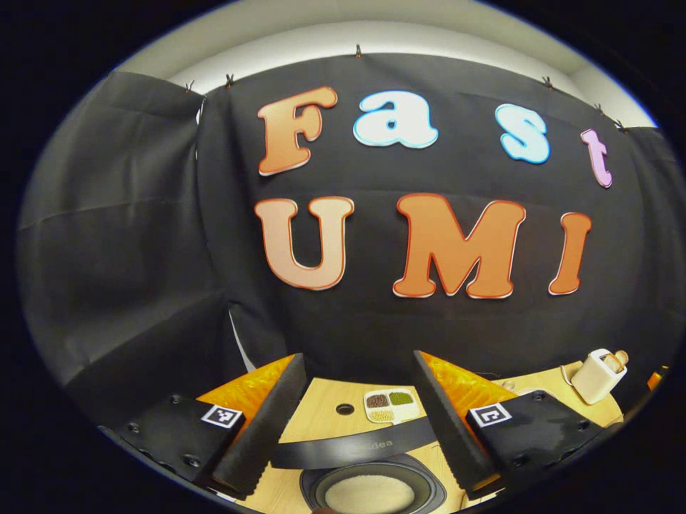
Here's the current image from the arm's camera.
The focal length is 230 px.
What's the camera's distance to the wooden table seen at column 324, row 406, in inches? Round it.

23 in

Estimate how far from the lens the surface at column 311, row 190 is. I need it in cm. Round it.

64 cm

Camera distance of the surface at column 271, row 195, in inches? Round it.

27 in

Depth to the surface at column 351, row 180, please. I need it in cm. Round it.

60 cm

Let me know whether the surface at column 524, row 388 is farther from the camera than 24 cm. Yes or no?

yes

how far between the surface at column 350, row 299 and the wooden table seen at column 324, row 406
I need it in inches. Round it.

17 in

